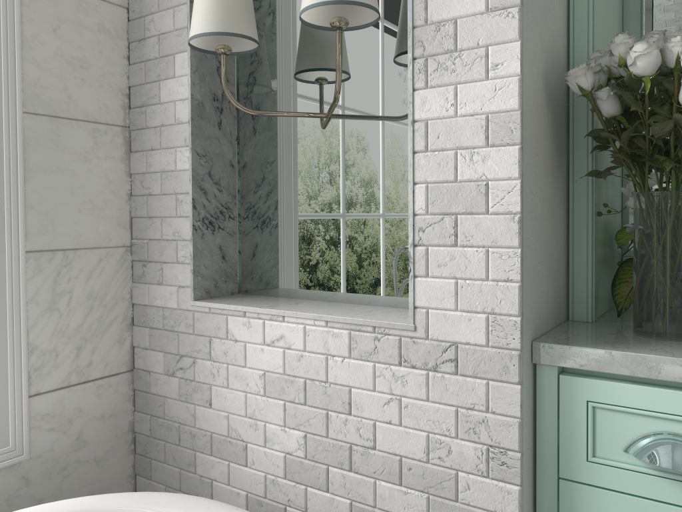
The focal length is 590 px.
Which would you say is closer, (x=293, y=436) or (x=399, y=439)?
(x=399, y=439)

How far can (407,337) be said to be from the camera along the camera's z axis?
130cm

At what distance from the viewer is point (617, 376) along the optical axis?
1.16 m

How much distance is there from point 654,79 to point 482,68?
344mm

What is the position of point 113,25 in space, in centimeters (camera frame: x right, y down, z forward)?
(-68, -62, 177)

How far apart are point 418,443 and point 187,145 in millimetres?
1008

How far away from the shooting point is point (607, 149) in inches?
50.3

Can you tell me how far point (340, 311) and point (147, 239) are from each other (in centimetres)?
69

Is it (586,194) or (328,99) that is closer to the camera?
(586,194)

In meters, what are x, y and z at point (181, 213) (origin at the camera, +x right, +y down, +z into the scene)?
(-0.46, -0.05, 1.69)

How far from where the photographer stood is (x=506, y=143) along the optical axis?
1158mm

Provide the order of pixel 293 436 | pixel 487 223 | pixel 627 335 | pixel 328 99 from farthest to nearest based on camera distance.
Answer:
pixel 328 99, pixel 293 436, pixel 627 335, pixel 487 223

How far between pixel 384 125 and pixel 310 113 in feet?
0.70

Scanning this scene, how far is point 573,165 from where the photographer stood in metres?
1.43

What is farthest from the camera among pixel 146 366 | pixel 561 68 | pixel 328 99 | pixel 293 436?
pixel 146 366

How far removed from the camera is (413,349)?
1283 mm

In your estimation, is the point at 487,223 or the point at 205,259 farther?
the point at 205,259

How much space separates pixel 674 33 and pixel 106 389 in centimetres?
172

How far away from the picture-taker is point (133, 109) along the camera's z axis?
1.81 meters

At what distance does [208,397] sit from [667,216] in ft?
4.03

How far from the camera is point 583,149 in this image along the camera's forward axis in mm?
1417

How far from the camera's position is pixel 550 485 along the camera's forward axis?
1.20 meters

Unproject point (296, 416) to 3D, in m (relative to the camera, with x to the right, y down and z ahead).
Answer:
(-0.11, 0.46, 1.47)
